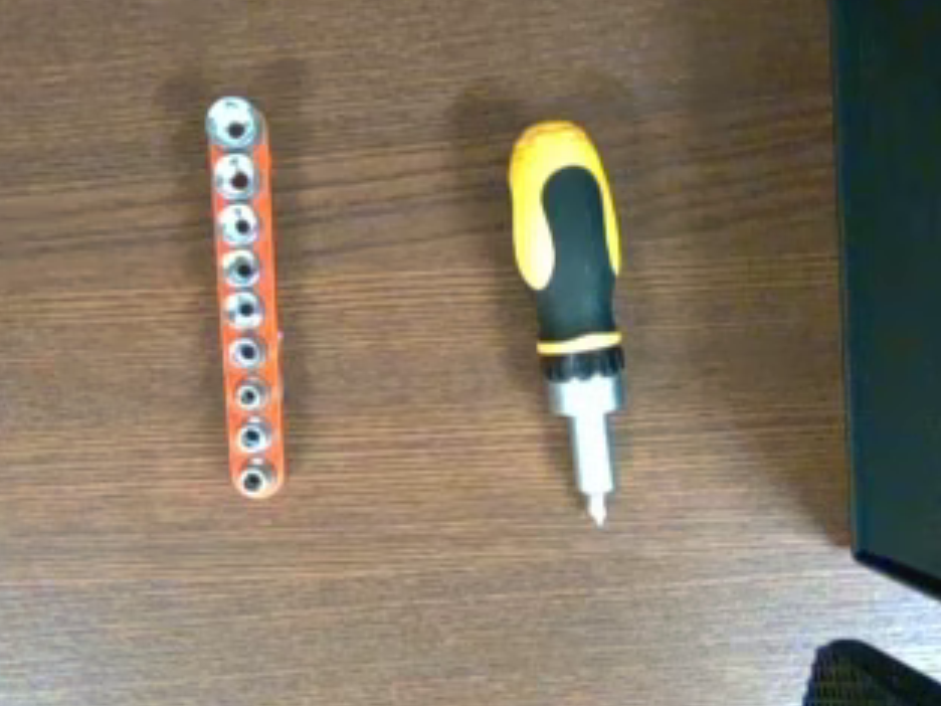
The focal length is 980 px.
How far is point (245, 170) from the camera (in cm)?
29.4
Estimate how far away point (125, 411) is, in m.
0.313
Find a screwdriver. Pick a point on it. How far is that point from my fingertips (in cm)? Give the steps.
Where the fingertips would meet: at (336, 700), depth ≈ 9.5 cm
Screwdriver: at (562, 188), depth ≈ 27.5 cm
Ahead = object depth − fingertip depth = 27.5 − 9.5 = 18.0 cm
Right of the fingertips ≈ 6.2 cm
Down from the fingertips ≈ -8.0 cm
Distance = √(ahead² + right² + down²) = √(18.0² + 6.2² + (-8.0)²) = 20.7 cm
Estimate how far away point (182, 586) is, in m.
0.312
